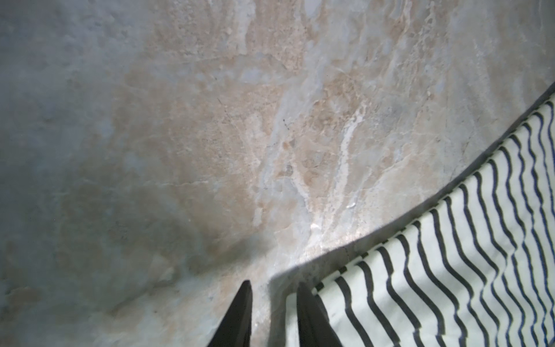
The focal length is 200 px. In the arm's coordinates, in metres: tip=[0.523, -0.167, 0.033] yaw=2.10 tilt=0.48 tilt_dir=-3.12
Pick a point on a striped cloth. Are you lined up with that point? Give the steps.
Striped cloth: at (455, 283)
Going straight down, the gripper lands at: (262, 267)
Gap right in the picture: about 0.159 m
Gap up in the picture: about -0.034 m
Picture right, in the arm's axes = (cos(yaw), sin(yaw)) = (cos(2.10), sin(2.10)) = (-0.505, 0.863)
Picture up, in the arm's axes = (-sin(yaw), cos(yaw)) = (-0.863, -0.505)
Move = gap right * picture right + gap up * picture up = 0.159 * (-0.505, 0.863) + (-0.034) * (-0.863, -0.505) = (-0.051, 0.154) m
Target = tip + move = (0.523, -0.167) + (-0.051, 0.154) = (0.472, -0.013) m
Distance to move = sqrt((-0.051)^2 + 0.154^2) = 0.162 m
Lined up (within 0.02 m)? 0.162 >= 0.02, so no
